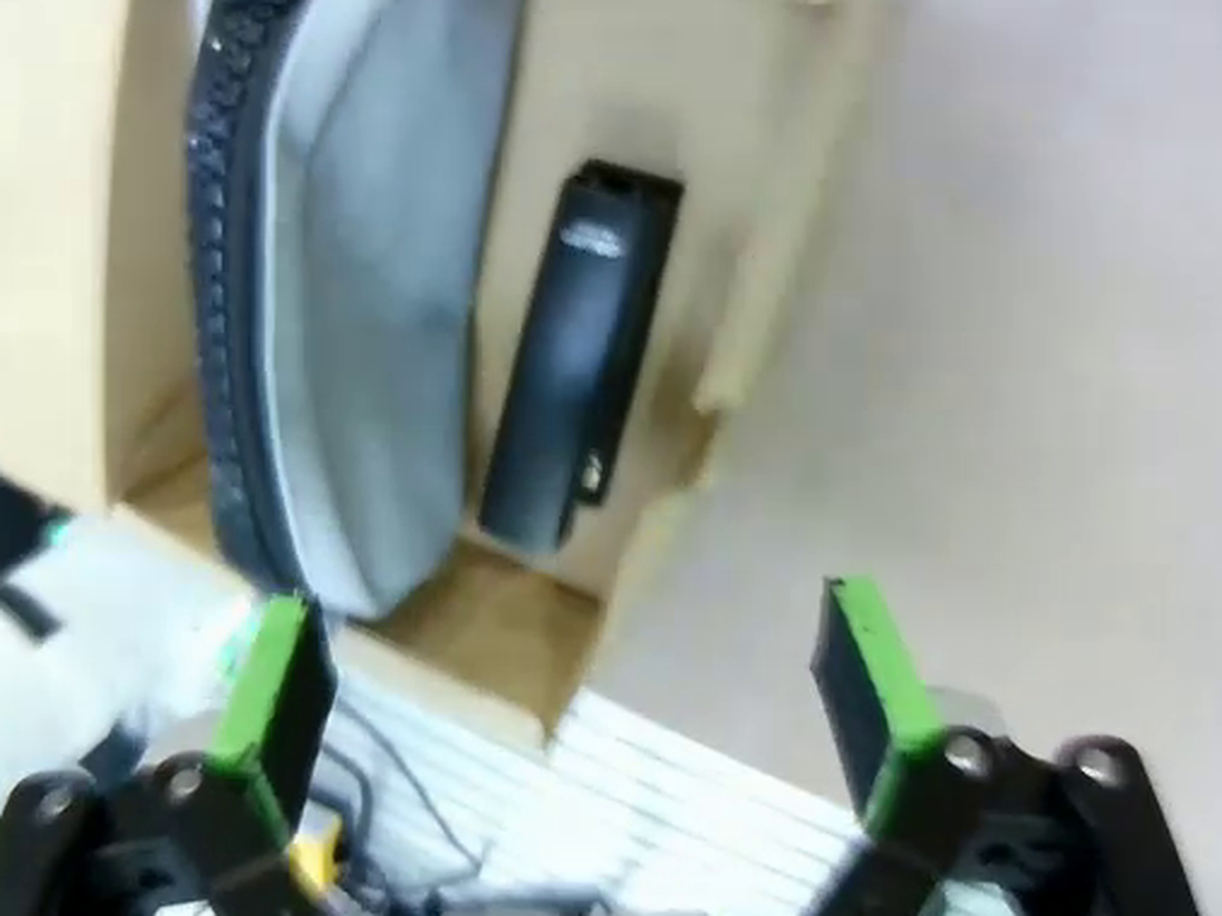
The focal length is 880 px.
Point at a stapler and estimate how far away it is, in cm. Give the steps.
Pixel: (574, 360)
Endpoints: (520, 347), (639, 376)
Apparent span = sqrt((639 - 520)^2 + (376 - 347)^2) = 122 px
Real span: about 3.5 cm
Distance from the camera = focal length * real span / apparent span = 880 * 3.5 / 122 = 25.2 cm
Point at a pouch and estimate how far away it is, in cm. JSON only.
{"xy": [357, 336], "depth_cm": 24.1}
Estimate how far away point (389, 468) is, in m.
0.260
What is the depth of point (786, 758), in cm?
33.1
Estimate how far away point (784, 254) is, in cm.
18.5
